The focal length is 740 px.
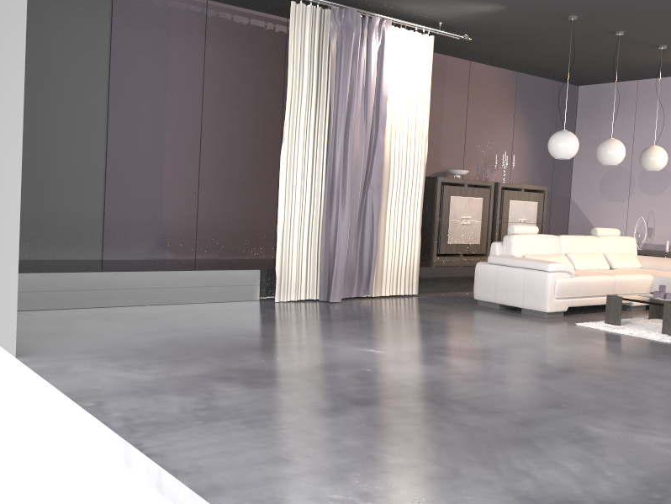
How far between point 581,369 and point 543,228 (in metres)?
6.18

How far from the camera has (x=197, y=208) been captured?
782cm

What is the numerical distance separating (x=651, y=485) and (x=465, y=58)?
795cm

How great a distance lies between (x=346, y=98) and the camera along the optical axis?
7.22 m

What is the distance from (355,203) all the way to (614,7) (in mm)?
3116

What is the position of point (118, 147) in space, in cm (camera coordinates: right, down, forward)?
(-211, -102, 724)

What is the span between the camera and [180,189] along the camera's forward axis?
768 centimetres

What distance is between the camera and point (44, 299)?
5.96m

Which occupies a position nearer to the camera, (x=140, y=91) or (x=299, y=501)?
(x=299, y=501)

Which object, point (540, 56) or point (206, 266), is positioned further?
point (540, 56)

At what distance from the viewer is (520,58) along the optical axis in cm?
976

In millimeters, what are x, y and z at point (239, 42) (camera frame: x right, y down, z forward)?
(-1030, -2241, 7938)

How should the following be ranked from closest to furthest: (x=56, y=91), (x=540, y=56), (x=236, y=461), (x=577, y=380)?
(x=236, y=461) → (x=577, y=380) → (x=56, y=91) → (x=540, y=56)

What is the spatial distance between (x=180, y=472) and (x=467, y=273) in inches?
262

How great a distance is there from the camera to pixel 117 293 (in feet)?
20.7

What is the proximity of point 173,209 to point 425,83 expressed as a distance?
303cm

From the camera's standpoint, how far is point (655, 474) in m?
2.96

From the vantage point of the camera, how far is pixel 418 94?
8.04 metres

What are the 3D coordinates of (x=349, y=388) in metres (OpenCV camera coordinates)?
(0.07, 0.74, 4.03)

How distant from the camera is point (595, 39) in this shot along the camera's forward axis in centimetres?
846

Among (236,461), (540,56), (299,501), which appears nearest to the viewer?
(299,501)

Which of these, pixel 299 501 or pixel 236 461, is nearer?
pixel 299 501

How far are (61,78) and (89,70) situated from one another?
11.0 inches
